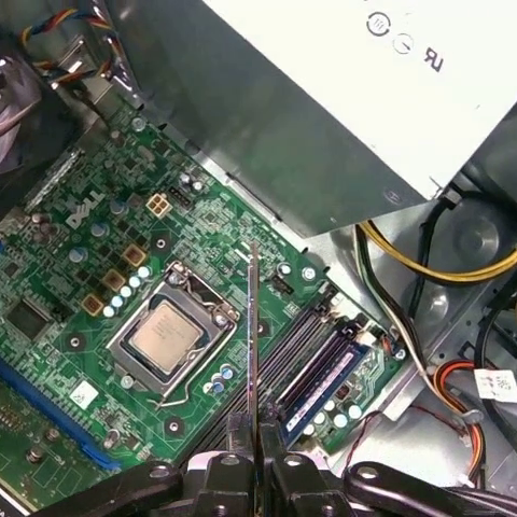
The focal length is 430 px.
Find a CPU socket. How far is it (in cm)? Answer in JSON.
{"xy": [183, 322], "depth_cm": 24.2}
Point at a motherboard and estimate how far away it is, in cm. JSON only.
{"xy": [79, 355], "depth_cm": 24.6}
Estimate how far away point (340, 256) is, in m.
0.26
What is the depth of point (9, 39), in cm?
12.4
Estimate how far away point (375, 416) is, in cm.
26.4
